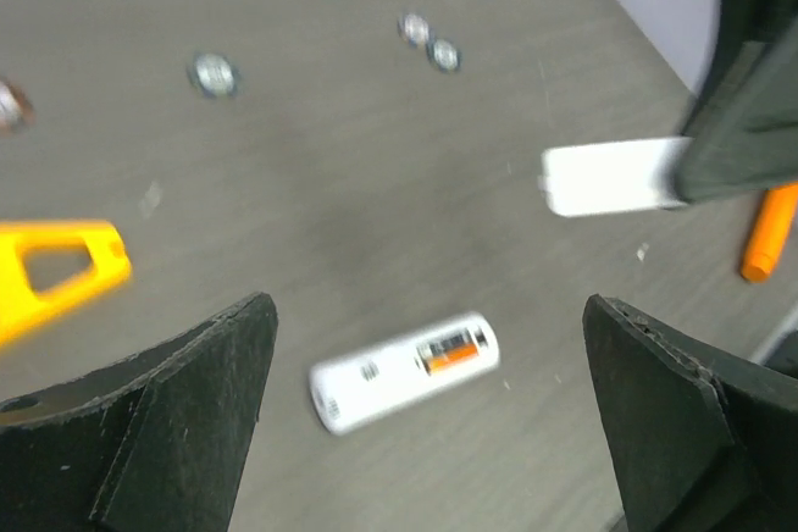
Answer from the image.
Relative to the jaws, the side-to-side position of the yellow plastic triangle seen at 0,244 is ten inches left.
Projected onto the approach axis, the distance from the fingertips to the yellow plastic triangle seen at 0,244 comes to four inches.
